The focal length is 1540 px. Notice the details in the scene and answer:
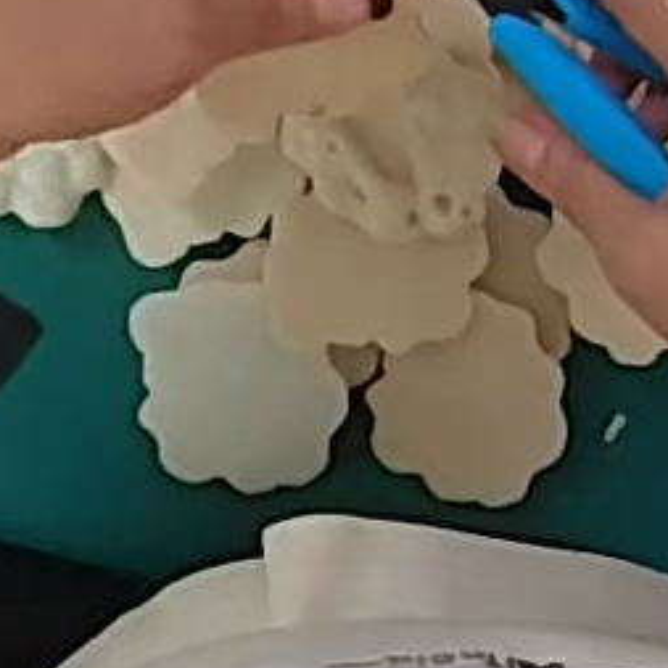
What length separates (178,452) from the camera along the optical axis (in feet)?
1.517

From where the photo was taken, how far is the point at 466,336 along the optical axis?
1.511 feet

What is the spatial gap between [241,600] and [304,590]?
0.055 feet

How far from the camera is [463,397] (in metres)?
0.463

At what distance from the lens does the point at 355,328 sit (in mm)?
447

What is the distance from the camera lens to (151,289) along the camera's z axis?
46.0 cm

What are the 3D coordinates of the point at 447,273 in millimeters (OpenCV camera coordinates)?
(33, -18, 445)

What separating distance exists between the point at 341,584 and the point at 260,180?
123 millimetres

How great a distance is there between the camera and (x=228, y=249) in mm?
458

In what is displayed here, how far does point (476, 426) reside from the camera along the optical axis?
463mm

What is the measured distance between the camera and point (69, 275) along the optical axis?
1.527ft

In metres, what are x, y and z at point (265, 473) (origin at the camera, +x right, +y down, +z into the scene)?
(-0.019, 0.040, 0.460)

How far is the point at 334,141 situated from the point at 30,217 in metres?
0.095

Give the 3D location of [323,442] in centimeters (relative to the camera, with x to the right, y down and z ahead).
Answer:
(-0.3, 3.1, 45.8)

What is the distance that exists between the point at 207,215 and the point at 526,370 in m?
0.105

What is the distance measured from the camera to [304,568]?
1.297ft
